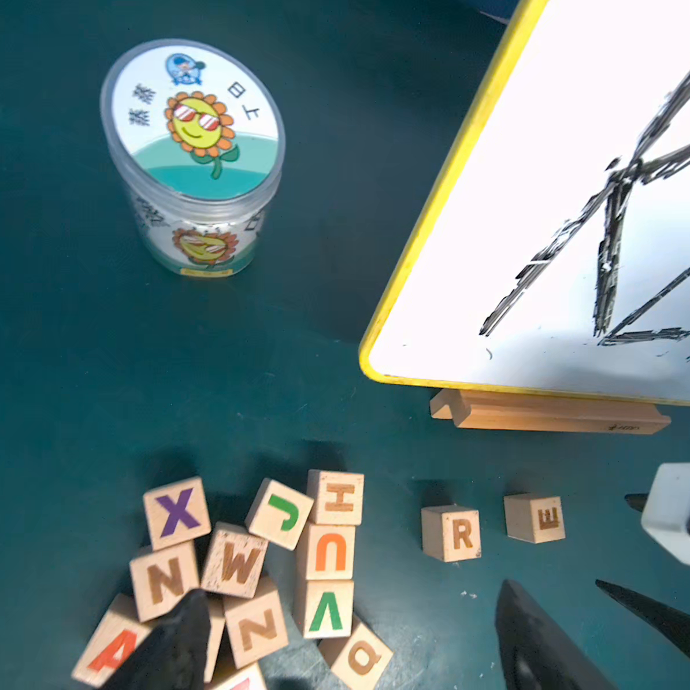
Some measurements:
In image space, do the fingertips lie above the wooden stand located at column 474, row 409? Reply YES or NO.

NO

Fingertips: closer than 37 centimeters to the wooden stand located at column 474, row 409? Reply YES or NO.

YES

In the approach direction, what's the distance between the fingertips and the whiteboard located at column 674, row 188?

11.3 centimeters

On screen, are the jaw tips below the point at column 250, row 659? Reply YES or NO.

NO

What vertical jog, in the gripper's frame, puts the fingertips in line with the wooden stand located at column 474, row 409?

Down 4.2 centimeters

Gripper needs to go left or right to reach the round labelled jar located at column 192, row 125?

Left

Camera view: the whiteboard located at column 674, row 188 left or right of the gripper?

Right

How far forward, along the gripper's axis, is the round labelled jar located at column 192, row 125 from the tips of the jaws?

15.1 centimeters

